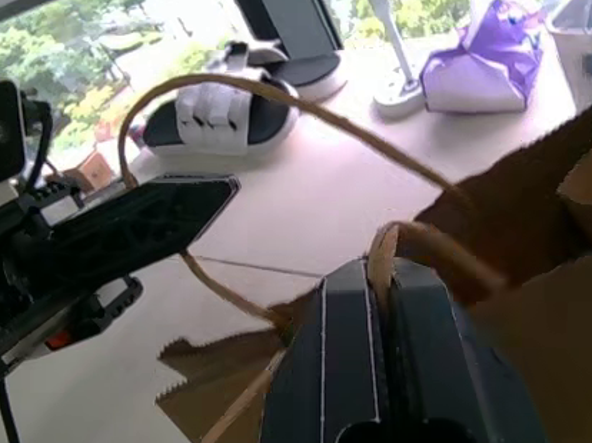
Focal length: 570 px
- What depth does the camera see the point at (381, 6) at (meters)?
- The camera is separated from the point at (381, 6) by 0.546 m.
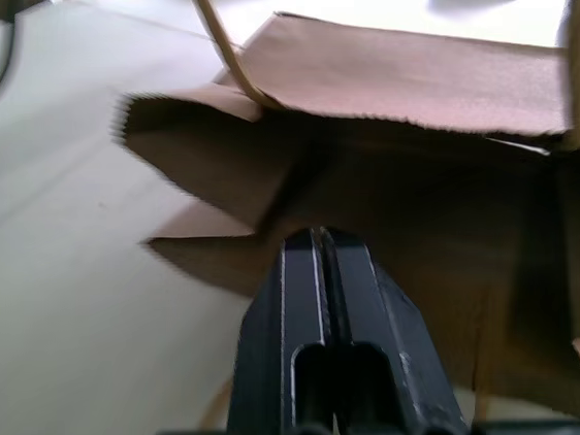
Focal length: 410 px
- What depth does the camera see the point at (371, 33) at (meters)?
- The camera is separated from the point at (371, 33) by 0.182 m.
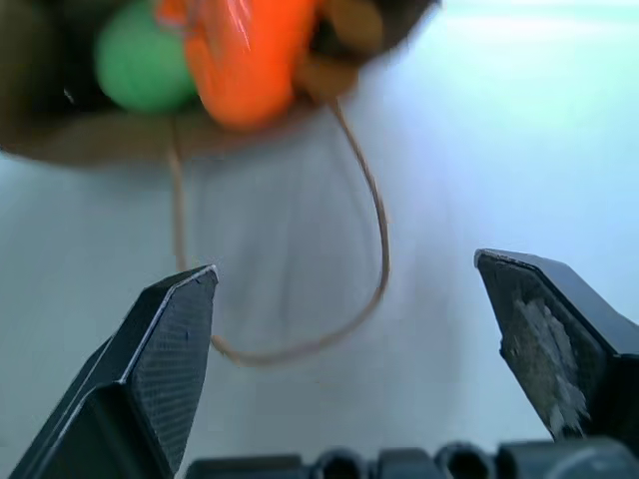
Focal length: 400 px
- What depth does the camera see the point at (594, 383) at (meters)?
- The camera is separated from the point at (594, 383) by 0.061 m.
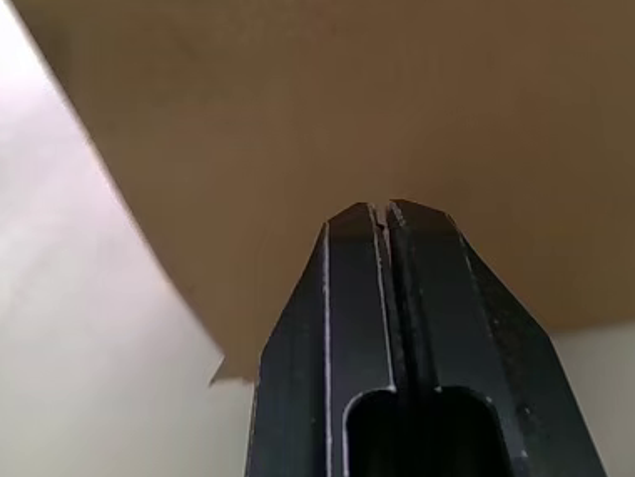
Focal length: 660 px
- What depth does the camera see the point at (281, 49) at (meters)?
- The camera is separated from the point at (281, 49) by 0.108 m.
